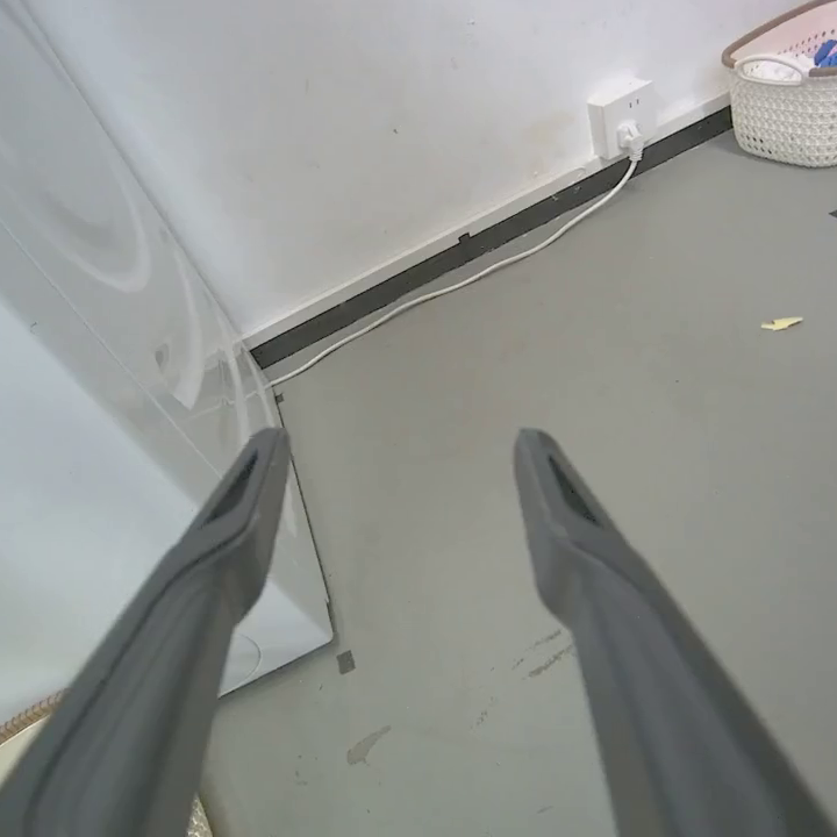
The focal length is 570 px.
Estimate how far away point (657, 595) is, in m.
0.076
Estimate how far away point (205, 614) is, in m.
0.073
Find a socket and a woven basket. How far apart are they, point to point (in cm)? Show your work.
Socket: at (623, 102), depth ~ 84.9 cm
Woven basket: at (820, 117), depth ~ 75.3 cm
Offset in the image plane ~ 24.4 cm
Depth offset = 84.9 - 75.3 = 9.6 cm
Straight-line distance = sqrt(offset in the image plane**2 + depth offset**2) = sqrt(24.4**2 + 9.6**2) = 26.2 cm
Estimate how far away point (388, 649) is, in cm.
55.8
